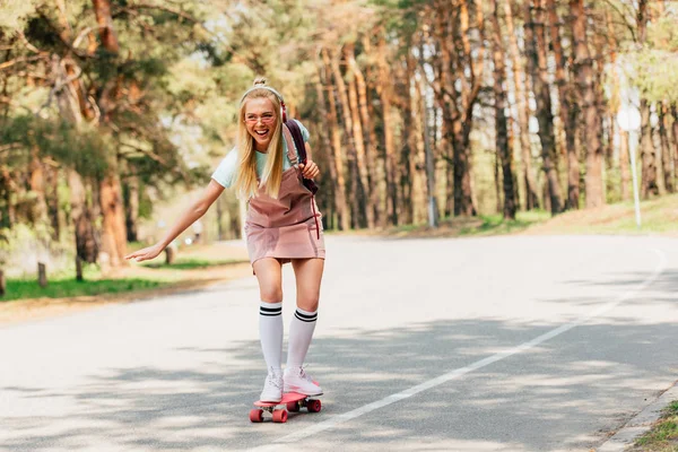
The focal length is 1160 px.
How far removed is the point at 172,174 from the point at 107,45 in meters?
7.90

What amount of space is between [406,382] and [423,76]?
137 ft

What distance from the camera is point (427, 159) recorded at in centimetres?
4928

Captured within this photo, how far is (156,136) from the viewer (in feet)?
112

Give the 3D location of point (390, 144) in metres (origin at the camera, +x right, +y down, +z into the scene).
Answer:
(2.83, -4.51, 63.62)

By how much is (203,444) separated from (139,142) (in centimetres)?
3090

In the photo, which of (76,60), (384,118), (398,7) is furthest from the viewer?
(384,118)

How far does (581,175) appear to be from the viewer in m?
62.7

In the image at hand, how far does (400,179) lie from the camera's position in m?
79.6

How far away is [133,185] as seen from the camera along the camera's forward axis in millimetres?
52500

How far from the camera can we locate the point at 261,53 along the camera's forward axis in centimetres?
3409

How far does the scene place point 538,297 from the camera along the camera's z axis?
1435 cm

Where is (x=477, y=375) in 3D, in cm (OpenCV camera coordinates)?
(99, 107, 825)

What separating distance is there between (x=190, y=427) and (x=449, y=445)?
1670 millimetres

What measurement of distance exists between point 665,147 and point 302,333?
198 feet

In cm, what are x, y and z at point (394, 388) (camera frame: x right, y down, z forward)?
(38, 110, 787)

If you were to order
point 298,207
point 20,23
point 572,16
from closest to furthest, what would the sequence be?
point 298,207, point 20,23, point 572,16

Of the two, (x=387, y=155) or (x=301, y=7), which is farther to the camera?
(x=387, y=155)

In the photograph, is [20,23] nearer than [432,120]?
Yes

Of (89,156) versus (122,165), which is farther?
(122,165)

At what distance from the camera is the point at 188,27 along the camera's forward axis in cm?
3250

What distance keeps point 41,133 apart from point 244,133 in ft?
54.8

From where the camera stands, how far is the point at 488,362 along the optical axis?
891cm
